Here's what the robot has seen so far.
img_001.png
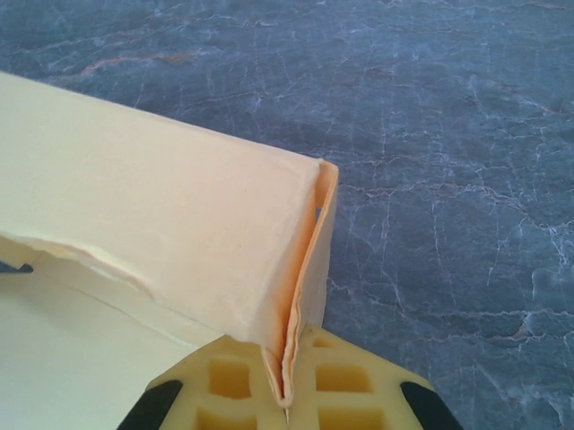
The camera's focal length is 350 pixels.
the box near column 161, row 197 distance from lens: 0.098 m
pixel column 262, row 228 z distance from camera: 0.092 m
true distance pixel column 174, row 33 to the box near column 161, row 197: 0.202 m
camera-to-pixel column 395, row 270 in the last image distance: 0.162 m
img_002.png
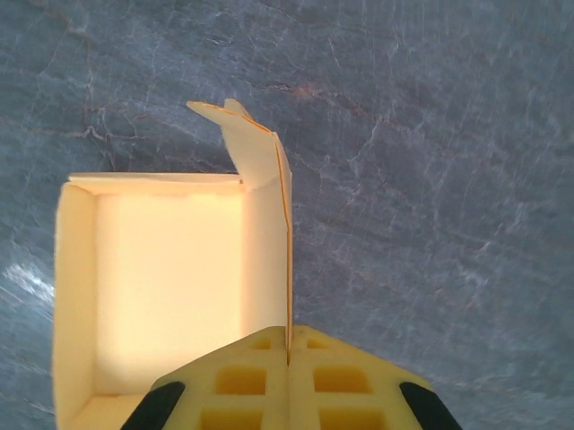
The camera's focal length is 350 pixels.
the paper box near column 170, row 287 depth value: 0.237 m
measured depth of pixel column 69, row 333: 0.209 m
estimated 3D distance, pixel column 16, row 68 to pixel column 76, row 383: 0.206 m
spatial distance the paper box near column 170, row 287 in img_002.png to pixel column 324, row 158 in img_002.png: 0.144 m
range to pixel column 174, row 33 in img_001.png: 0.250 m
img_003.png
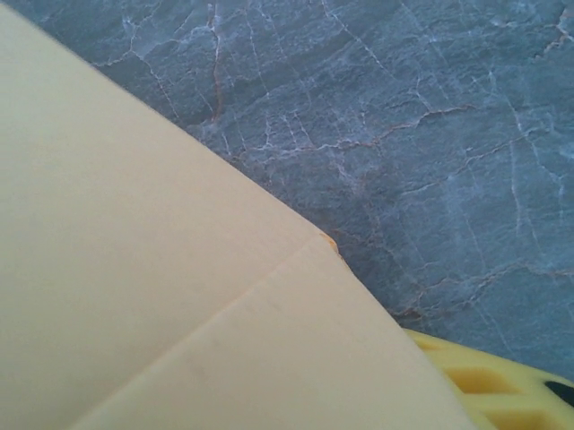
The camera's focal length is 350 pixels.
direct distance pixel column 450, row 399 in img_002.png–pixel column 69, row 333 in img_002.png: 0.295 m
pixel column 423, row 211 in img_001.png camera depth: 0.173 m
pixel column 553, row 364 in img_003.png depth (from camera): 0.099 m
